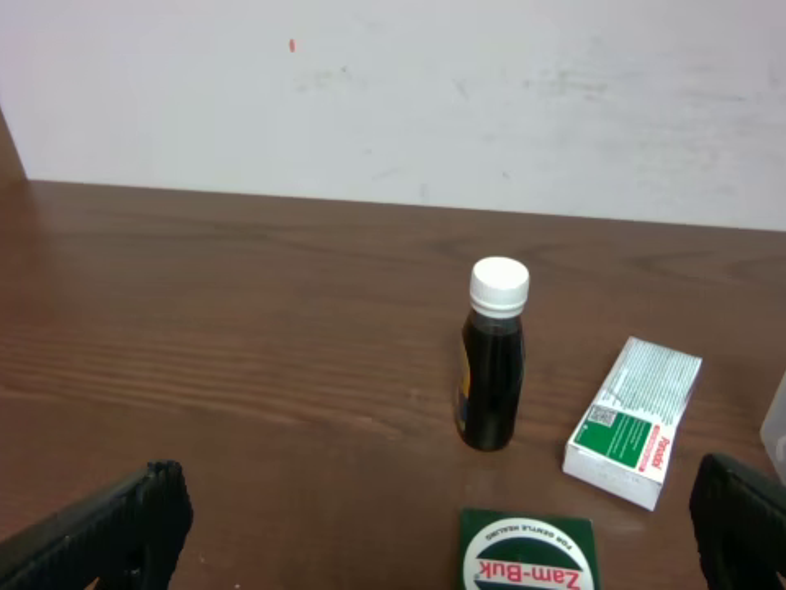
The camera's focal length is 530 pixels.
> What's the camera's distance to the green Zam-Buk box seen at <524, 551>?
approximately 23.6 centimetres
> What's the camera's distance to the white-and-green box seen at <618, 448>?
approximately 28.4 centimetres
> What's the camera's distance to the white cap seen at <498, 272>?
approximately 26.9 centimetres
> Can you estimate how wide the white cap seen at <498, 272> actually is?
approximately 2.9 centimetres
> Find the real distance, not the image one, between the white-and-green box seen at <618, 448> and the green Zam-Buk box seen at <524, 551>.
approximately 8.3 centimetres
